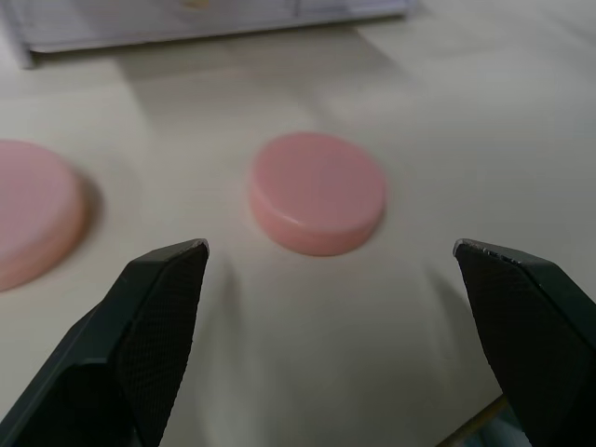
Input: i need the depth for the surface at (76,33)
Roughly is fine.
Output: 8 in
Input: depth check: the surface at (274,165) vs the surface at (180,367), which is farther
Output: The surface at (274,165)
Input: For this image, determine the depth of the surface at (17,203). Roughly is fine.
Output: 5 in
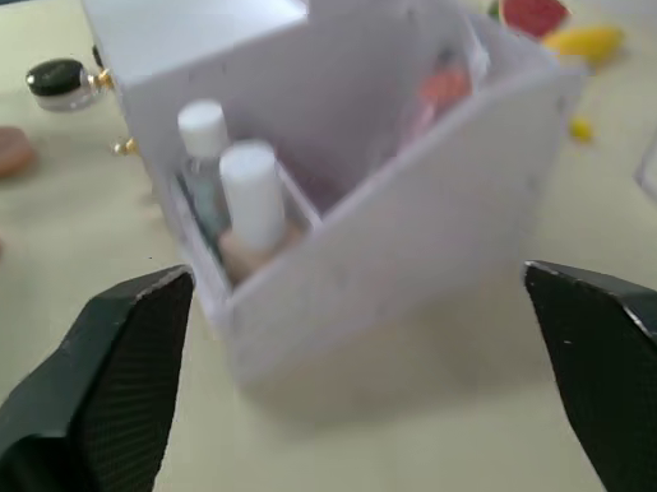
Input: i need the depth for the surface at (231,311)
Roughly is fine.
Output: 9 in
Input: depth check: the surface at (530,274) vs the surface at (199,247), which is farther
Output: The surface at (199,247)
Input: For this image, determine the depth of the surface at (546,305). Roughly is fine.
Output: 4 in
